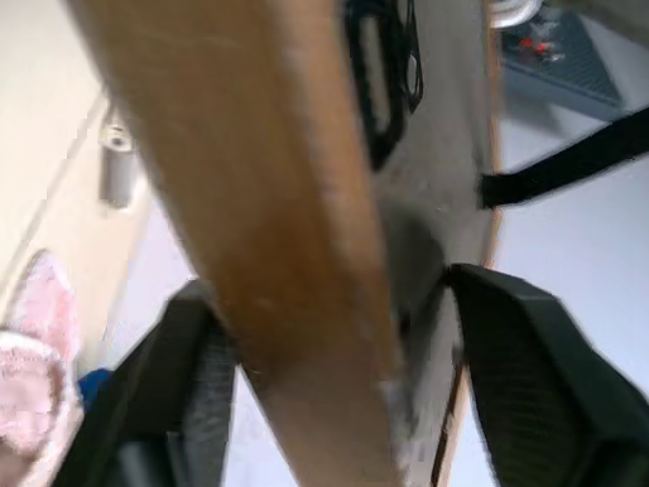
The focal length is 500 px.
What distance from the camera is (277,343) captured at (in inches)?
2.81

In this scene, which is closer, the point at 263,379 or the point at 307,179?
the point at 307,179

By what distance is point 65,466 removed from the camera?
2.28 inches

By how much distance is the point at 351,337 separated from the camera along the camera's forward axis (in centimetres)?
6.6

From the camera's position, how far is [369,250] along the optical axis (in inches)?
2.43

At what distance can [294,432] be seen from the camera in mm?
88

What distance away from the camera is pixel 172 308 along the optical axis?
0.076m

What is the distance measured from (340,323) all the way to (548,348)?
0.028 meters

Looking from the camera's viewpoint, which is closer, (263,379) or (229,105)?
(229,105)

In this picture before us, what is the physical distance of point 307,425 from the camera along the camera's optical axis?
84 millimetres

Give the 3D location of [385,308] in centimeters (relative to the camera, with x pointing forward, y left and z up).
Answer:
(6.8, -0.8, -0.9)

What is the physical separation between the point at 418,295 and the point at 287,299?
0.029 m

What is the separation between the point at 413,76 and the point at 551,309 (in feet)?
0.150

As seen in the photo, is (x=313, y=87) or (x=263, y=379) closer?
(x=313, y=87)

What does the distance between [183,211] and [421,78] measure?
5.5 centimetres

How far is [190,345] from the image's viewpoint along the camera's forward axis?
0.227ft

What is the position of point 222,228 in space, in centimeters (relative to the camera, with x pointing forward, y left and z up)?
(6.2, 1.3, 0.2)

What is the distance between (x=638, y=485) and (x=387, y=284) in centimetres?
3.9

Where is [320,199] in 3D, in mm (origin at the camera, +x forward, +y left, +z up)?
(57, 1, 5)

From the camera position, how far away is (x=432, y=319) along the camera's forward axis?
9.7 centimetres

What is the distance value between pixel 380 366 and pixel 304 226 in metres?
0.024
